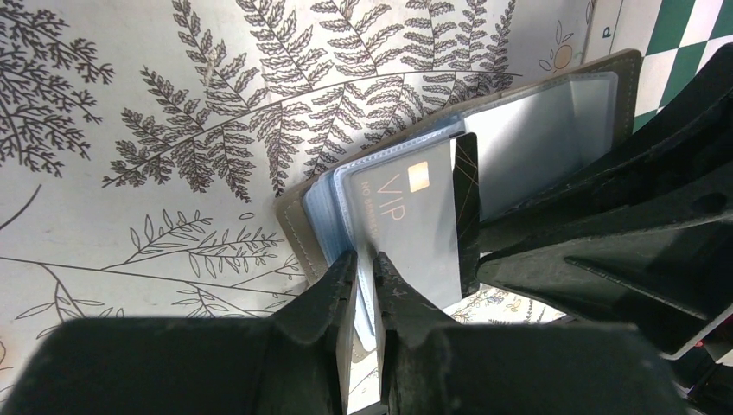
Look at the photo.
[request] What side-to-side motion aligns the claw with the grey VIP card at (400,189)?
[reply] right 1.4 cm
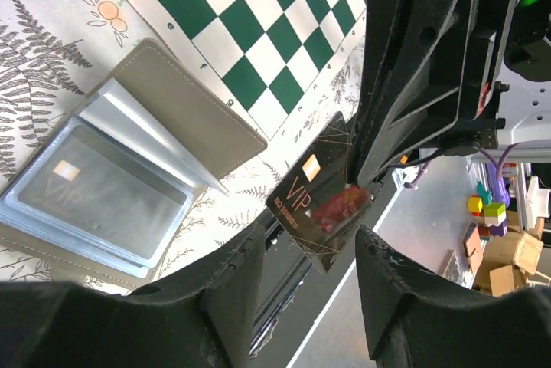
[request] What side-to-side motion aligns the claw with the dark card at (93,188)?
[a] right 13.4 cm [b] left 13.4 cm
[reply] [b]
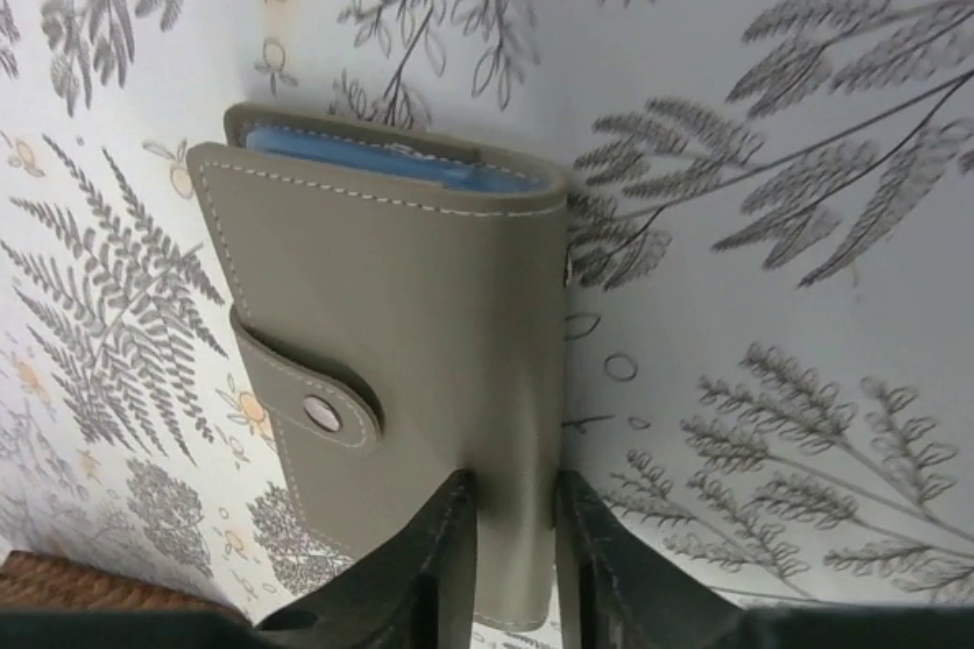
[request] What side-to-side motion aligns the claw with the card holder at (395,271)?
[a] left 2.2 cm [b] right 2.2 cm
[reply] [a]
